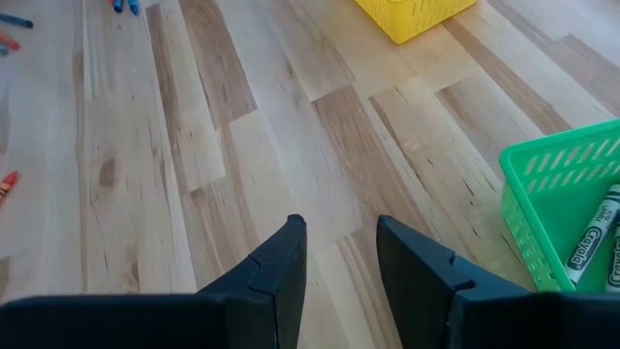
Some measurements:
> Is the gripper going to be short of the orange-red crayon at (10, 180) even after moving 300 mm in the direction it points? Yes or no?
No
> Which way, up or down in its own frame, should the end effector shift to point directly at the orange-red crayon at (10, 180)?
Down
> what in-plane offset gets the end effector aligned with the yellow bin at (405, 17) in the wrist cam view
57 mm to the right and 84 mm up
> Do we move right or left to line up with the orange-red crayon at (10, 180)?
Left
